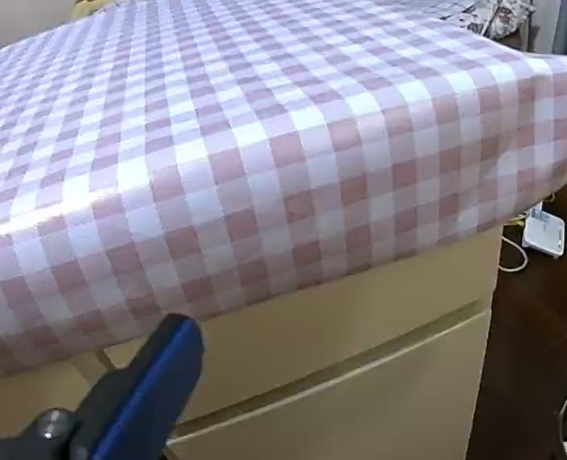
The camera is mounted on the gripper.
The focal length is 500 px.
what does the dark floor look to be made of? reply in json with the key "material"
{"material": "wood"}
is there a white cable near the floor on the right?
yes, there is
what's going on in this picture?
a black and blue gripper finger is in front of a cream cabinet with drawers, which has a shiny pink and white checked cover draped over the top.
Depth of the pink checked cloth near (175,151) from the viewer? Give it in centimetres.
22.9 centimeters
